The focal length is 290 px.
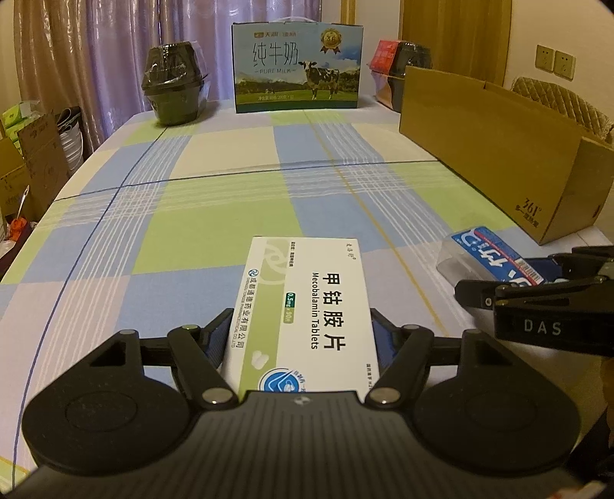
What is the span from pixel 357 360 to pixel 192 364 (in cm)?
7.3

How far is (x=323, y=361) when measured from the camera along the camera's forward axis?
0.117 meters

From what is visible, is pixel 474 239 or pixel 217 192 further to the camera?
pixel 217 192

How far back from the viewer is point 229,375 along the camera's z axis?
0.110 meters

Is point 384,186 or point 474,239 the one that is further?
point 384,186

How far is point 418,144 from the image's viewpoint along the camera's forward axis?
435 millimetres

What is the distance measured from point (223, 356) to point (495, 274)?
0.559ft

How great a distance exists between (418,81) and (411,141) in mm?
109

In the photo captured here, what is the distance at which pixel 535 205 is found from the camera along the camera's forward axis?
232 mm

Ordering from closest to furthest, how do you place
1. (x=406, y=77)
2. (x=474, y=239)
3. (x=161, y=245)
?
(x=474, y=239) < (x=161, y=245) < (x=406, y=77)

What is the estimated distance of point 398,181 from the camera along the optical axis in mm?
334

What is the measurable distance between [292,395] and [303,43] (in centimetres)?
61.2

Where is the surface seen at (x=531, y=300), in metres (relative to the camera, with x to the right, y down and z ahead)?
(0.112, 0.028, 0.105)

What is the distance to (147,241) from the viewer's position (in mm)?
238

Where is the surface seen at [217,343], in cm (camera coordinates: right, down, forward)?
(-3.6, 4.3, 11.4)

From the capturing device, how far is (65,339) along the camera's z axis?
0.481 ft

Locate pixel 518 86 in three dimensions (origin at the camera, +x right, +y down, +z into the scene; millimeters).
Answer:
(750, -548, 665)

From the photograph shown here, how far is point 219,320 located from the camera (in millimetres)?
126

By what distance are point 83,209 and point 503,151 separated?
0.515 m

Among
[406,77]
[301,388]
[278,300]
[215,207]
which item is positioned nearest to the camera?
[301,388]

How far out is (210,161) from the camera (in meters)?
0.370

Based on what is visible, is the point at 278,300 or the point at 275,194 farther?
the point at 275,194

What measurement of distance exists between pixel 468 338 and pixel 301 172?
0.296 meters
